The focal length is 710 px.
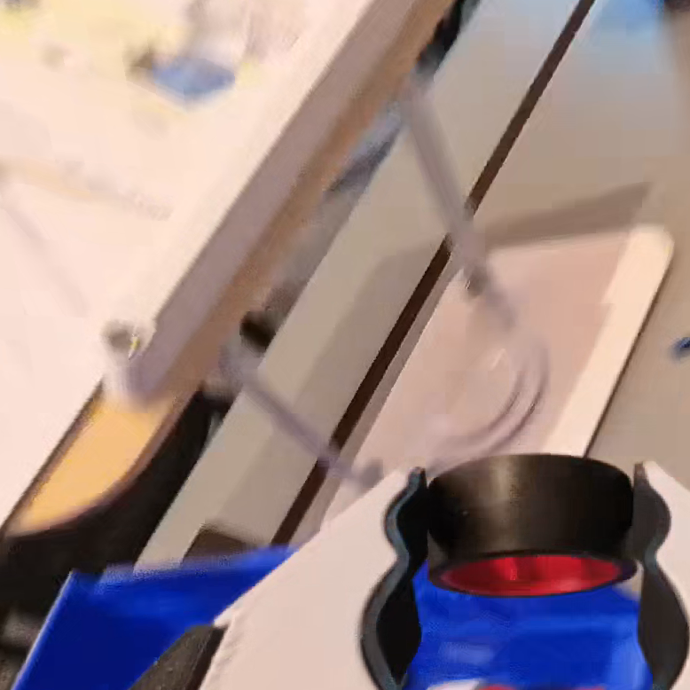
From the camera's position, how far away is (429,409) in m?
0.423

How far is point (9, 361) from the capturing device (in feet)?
0.899

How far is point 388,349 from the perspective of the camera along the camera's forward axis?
20.14 inches

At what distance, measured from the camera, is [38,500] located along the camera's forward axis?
0.838ft
